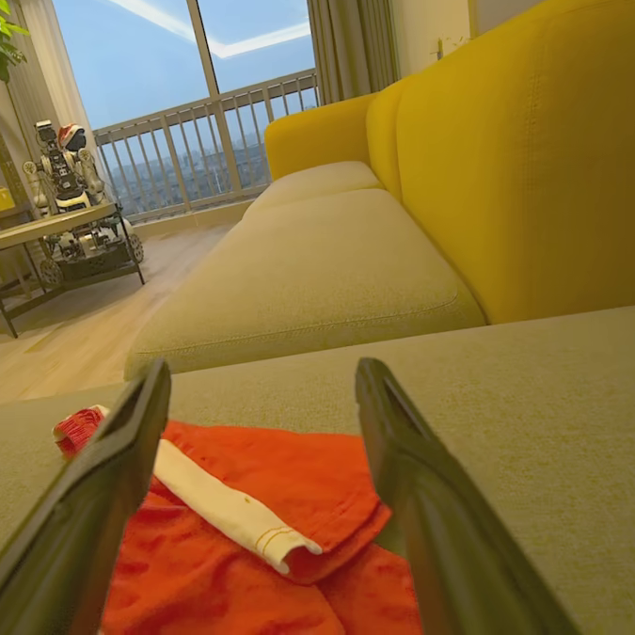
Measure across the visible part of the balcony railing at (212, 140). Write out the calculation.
True size ≈ 72.3 cm
Edge pixels: (201, 99), (230, 202)
Size in pixels = √((230 - 201)² + (202 - 99)²) = 107 px
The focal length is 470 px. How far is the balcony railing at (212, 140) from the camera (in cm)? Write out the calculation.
Depth = focal length · true size / size in pixels = 470 · 72.3 / 107 = 317.6 cm
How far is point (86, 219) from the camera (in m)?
2.050
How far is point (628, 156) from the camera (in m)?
0.441
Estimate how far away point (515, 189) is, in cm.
50.0
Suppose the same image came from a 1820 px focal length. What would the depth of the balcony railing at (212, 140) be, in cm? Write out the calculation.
Depth = focal length · true size / size in pixels = 1820 · 72.3 / 107 = 1229.8 cm
